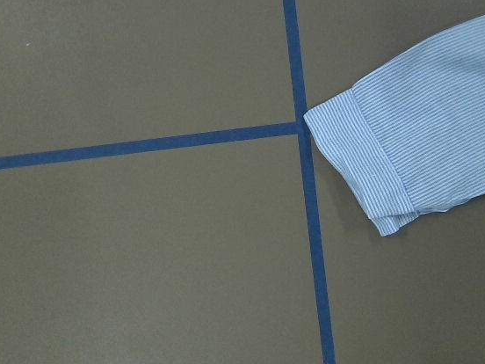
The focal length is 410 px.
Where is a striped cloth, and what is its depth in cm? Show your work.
Pixel: (445, 126)
Edge pixels: (423, 41), (482, 193)
Span in the image = √((482 − 423)² + (193 − 41)²) = 163 px
Actual span ≈ 12.7 cm
Distance from the camera = focal length × actual span ÷ span in the image = 410 × 12.7 ÷ 163 = 31.9 cm
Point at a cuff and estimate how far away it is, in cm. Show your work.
Pixel: (343, 134)
Edge pixels: (325, 102), (396, 230)
Span in the image = √((396 − 325)² + (230 − 102)²) = 146 px
Actual span ≈ 11.4 cm
Distance from the camera = focal length × actual span ÷ span in the image = 410 × 11.4 ÷ 146 = 32.0 cm
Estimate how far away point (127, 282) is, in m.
0.336
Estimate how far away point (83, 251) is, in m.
0.337
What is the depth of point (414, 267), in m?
0.326
